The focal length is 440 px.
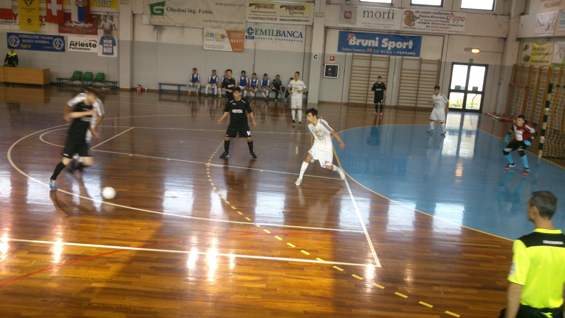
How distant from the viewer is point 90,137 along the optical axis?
1204 centimetres

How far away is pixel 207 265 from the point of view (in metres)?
5.60

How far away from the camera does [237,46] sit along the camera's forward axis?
2506cm

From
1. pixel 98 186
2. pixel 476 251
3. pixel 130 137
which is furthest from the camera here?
pixel 130 137

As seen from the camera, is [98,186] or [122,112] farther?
[122,112]

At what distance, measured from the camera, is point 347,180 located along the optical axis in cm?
990

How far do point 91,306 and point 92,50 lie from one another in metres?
23.9

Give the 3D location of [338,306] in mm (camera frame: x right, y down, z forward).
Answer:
(611, 1616, 4863)

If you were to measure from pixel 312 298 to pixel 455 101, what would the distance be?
75.7ft

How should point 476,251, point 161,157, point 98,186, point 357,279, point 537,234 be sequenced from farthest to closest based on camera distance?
point 161,157, point 98,186, point 476,251, point 357,279, point 537,234

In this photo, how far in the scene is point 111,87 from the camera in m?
25.7

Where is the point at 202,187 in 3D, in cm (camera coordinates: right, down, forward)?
(-158, 55, 873)

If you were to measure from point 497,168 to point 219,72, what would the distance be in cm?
1744

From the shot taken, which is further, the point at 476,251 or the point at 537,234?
the point at 476,251

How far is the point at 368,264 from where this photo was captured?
19.3ft

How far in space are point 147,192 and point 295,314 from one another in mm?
4569

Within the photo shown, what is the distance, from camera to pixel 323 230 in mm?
6980

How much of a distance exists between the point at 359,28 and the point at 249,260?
20842 mm

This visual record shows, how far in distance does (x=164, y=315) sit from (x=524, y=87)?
22268 mm

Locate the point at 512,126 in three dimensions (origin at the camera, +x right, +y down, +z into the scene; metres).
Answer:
(6.18, -0.88, 11.88)

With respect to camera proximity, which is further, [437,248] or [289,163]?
[289,163]

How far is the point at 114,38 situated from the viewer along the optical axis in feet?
82.6

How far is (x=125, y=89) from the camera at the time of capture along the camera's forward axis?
2555cm
